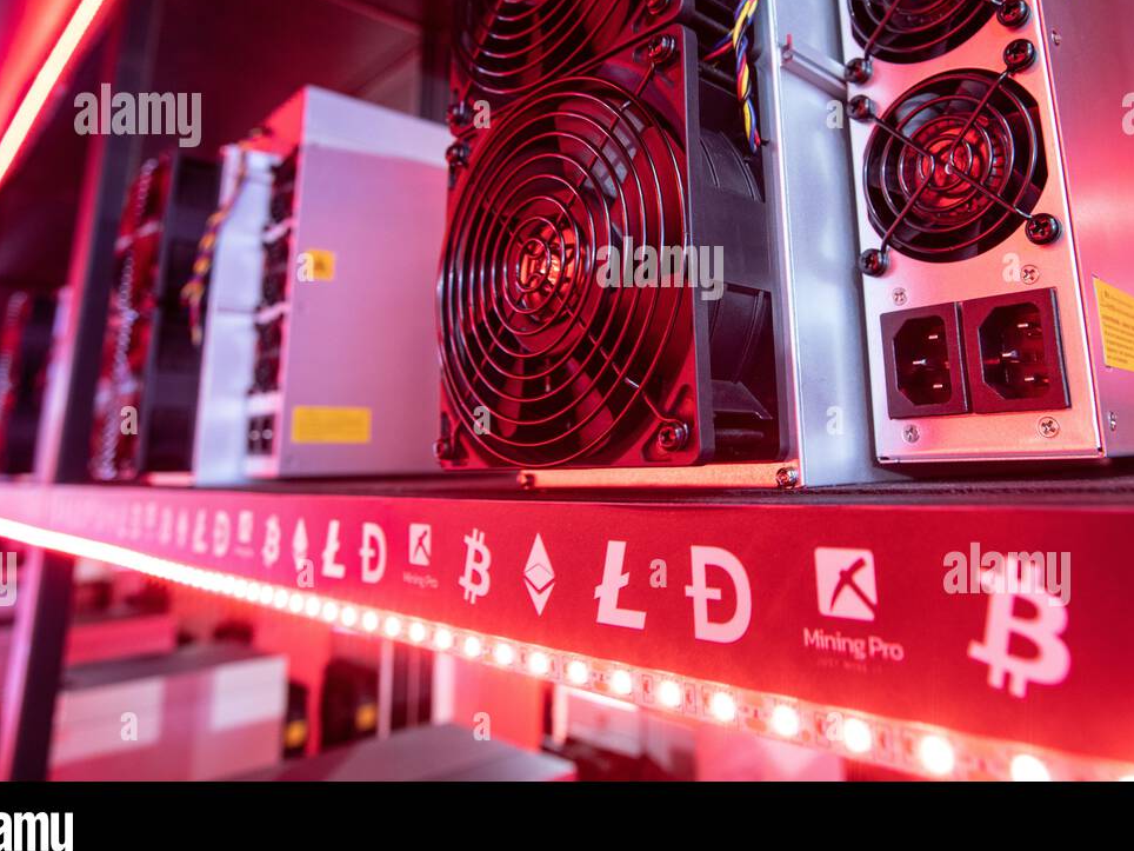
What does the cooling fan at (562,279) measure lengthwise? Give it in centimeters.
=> Best guess, 13.1 centimeters.
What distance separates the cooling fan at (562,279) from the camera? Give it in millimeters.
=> Around 311 millimeters.
